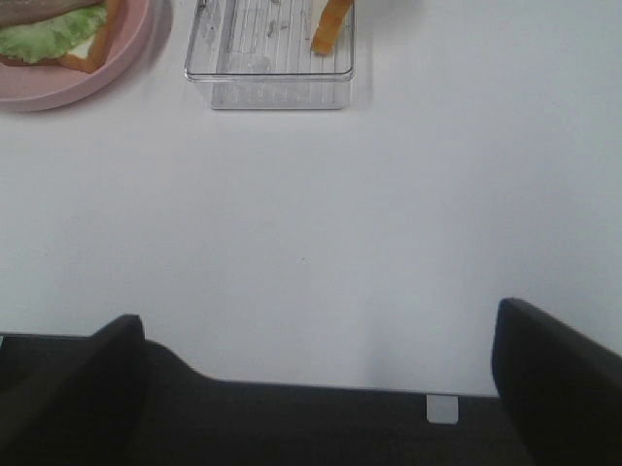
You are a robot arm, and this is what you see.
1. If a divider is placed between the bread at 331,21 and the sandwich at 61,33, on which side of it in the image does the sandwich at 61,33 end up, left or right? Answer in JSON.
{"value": "left"}
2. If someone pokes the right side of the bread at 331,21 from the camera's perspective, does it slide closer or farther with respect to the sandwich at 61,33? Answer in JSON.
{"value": "closer"}
